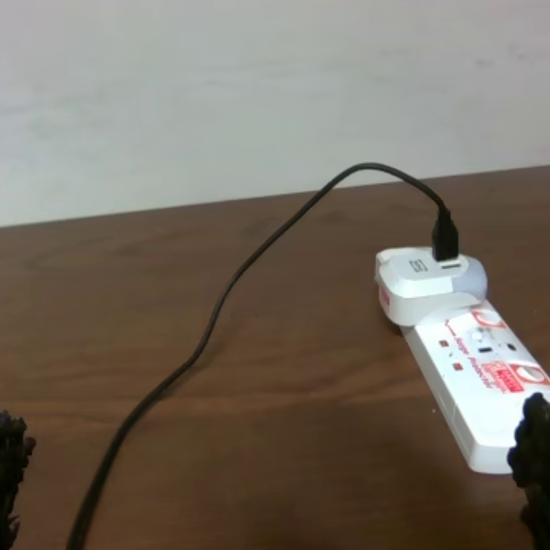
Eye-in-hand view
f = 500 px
Query: Could you tell me how far to the left or right the white adapter block at (483, 373) is from the fingers?
A. 134 millimetres right
B. 134 millimetres left
Result: A. 134 millimetres right
Query: After a 130 millimetres push forward along its pointing axis, is the end effector still shy of the white adapter block at (483, 373)?
A. No
B. Yes
Result: B. Yes
